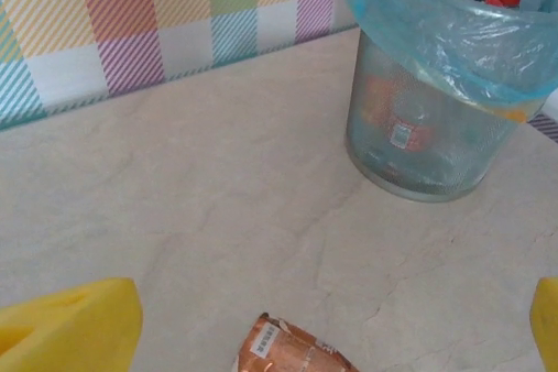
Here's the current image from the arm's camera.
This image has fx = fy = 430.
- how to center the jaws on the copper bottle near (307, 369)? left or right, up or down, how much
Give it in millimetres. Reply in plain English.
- In the plane normal to the approach direction, the tool must move to align with the copper bottle near (307, 369) by 21 mm left and 250 mm down.
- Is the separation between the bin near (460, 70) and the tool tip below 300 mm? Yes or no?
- no
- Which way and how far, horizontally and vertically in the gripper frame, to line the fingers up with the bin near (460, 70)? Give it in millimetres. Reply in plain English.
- The sideways and vertical offset from the gripper's axis to the bin near (460, 70) is 122 mm right and 51 mm down.
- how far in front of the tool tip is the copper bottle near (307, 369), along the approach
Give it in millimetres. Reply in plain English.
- The gripper's remaining advance to be level with the copper bottle near (307, 369) is 164 mm.
